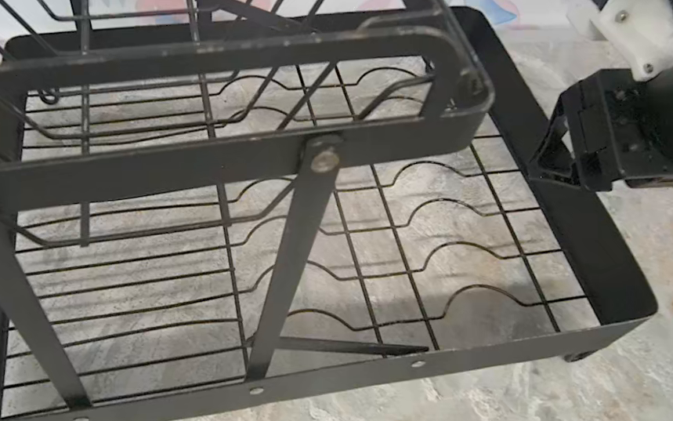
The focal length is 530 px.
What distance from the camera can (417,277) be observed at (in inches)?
16.22

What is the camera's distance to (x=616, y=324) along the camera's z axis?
0.353 m

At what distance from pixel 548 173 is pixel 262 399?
0.833 ft

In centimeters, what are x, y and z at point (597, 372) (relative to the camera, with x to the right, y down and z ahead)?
(17.8, 10.5, 40.3)

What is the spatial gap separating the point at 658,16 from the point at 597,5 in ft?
0.135

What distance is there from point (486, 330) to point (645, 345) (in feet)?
0.385

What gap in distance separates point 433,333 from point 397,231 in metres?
0.078

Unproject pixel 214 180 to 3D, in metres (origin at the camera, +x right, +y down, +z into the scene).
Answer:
(-0.037, -0.008, 0.151)

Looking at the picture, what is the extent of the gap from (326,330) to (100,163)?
0.875 feet

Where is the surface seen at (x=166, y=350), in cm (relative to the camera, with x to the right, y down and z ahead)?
(-11.7, 8.9, 34.7)

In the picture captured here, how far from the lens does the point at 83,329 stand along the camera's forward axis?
0.342 metres

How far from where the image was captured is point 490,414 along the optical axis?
1.219 ft

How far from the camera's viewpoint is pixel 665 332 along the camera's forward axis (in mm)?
431

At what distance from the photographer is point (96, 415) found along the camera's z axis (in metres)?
0.274

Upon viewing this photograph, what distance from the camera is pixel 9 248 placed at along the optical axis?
145mm

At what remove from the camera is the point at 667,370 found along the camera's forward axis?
415 mm

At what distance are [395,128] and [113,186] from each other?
83 mm

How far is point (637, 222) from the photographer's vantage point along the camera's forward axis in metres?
0.480

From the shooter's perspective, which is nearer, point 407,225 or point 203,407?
point 203,407
